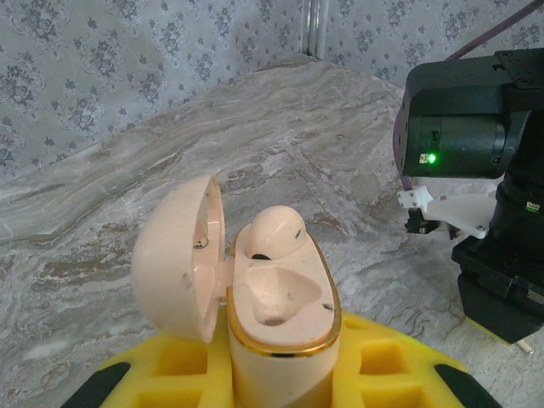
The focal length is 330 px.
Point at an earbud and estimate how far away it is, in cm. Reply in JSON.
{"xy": [276, 235], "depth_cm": 7.0}
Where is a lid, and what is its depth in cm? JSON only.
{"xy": [180, 244], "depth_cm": 5.6}
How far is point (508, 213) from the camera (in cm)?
20.0
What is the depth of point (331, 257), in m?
0.35
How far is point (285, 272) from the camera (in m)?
0.07
